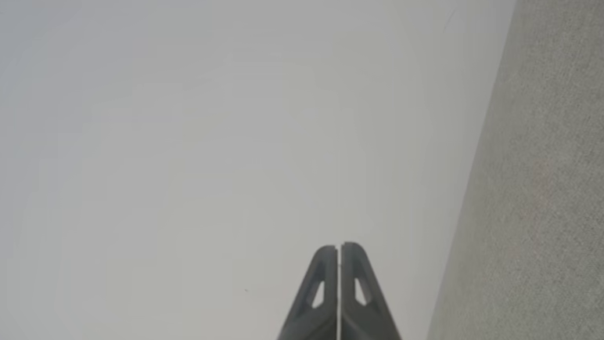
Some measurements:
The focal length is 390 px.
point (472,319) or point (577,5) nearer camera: point (577,5)
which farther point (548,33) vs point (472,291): point (472,291)
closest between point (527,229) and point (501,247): point (527,229)
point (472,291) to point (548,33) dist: 0.23 metres
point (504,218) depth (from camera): 0.30 metres
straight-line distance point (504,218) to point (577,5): 0.16 metres
